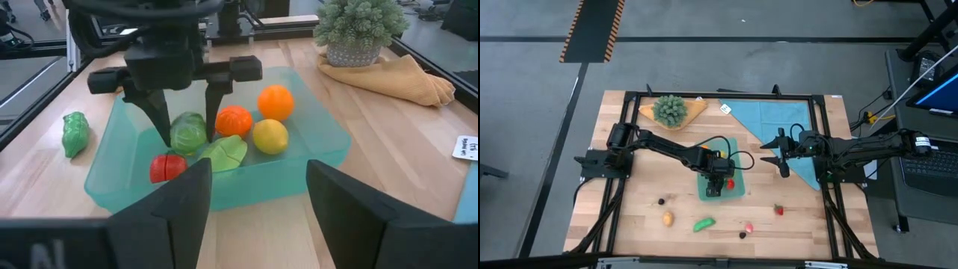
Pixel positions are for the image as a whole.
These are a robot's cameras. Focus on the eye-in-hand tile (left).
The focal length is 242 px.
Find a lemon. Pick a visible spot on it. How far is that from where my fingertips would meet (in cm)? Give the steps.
Where the fingertips would meet: pixel (261, 173), depth ≈ 10.9 cm
Lemon: pixel (268, 136), depth ≈ 29.4 cm
Ahead = object depth - fingertip depth = 29.4 - 10.9 = 18.5 cm
Right of the fingertips ≈ 2.7 cm
Down from the fingertips ≈ -1.4 cm
Distance = √(ahead² + right² + down²) = √(18.5² + 2.7² + (-1.4)²) = 18.7 cm
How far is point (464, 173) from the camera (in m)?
0.28
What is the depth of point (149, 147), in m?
0.34
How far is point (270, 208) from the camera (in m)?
0.26
